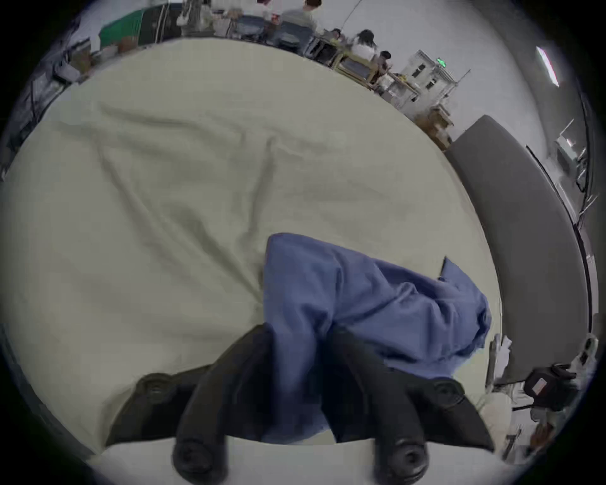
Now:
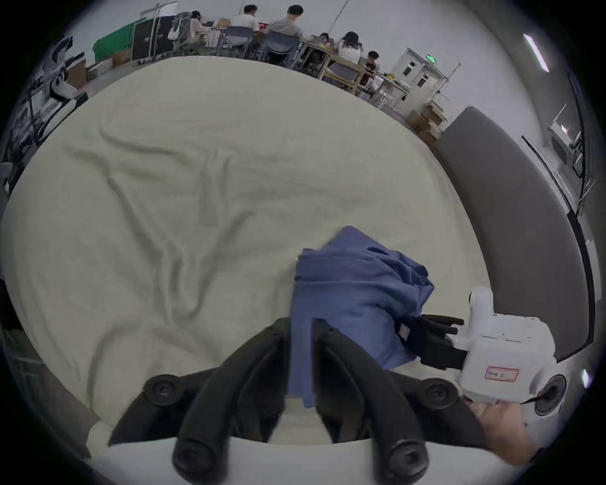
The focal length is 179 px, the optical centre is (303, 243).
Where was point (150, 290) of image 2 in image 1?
[170, 341]
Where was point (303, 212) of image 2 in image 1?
[368, 220]
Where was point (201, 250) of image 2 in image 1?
[249, 274]
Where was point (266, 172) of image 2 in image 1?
[320, 164]
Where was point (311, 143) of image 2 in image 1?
[355, 137]
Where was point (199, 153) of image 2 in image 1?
[229, 130]
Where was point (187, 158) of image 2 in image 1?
[213, 134]
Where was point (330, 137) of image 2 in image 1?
[370, 133]
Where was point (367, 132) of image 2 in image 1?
[397, 132]
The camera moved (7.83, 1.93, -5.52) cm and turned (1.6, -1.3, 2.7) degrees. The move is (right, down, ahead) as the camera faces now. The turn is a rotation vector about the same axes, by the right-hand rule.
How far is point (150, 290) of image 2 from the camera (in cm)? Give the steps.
Same point in image 1: (170, 341)
Lens distortion: too large to triangulate
Depth by eye ~ 13.7 cm
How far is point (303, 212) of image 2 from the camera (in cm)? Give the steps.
Same point in image 1: (368, 220)
Lens distortion: small
Corrected for the turn = (368, 220) rotated by (-1.6, 1.3, -2.7) degrees = (371, 222)
Shift in x = 371 - 303 = 68 px
Pixels from centre = 371 - 303 = 68 px
Depth = (focal length * move right - pixels from centre * move ahead) / shift = (179 * 7.83 - 68 * (-5.52)) / 68 = (1401.57 - (-375.36)) / 68 = 1776.93 / 68 = 26.1 cm
